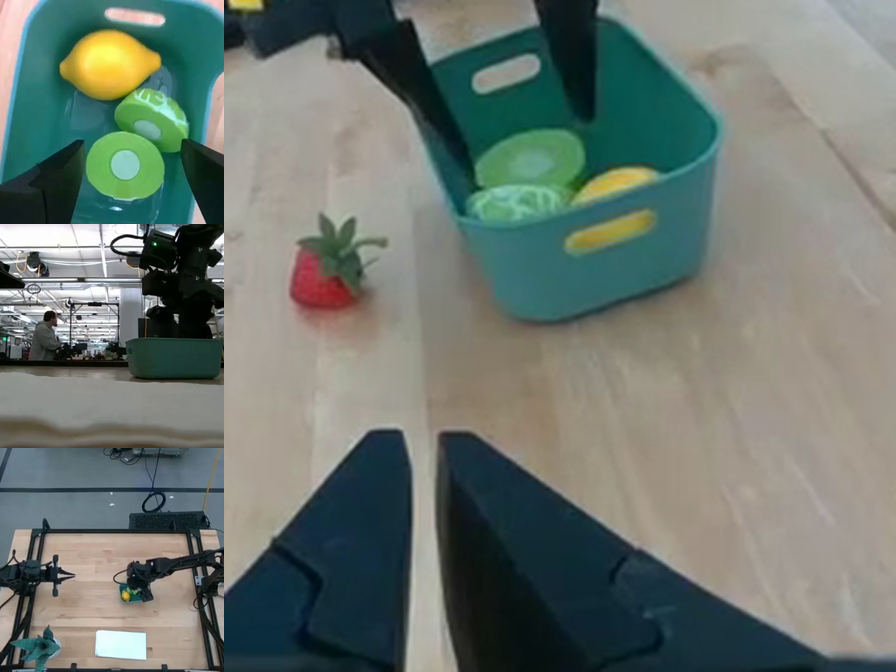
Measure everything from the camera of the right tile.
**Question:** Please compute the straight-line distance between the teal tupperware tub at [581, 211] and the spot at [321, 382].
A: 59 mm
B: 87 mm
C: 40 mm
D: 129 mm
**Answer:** D

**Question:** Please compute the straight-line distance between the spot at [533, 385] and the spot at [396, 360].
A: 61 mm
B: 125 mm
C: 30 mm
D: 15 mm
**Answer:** A

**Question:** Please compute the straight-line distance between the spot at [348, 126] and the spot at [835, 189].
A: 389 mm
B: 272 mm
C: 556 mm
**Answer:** B

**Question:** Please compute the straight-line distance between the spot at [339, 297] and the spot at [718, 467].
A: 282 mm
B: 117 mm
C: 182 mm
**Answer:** C

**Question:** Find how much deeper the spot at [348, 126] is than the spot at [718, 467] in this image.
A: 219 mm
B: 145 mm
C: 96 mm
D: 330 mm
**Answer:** A

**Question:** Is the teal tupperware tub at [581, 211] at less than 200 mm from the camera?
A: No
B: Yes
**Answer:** A

